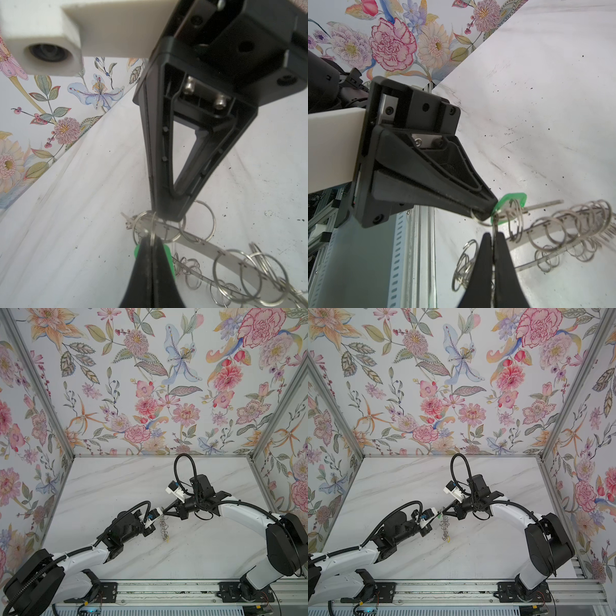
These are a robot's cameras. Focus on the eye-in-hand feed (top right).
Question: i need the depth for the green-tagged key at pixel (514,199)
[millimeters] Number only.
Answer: 112

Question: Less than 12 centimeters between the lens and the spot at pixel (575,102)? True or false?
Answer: false

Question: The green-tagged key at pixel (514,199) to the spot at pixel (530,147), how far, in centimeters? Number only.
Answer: 18.4

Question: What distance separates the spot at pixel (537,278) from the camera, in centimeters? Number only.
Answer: 20.2

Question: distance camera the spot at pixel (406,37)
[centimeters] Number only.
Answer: 56.3

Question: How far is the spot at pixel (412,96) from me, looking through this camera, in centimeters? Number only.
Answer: 14.0

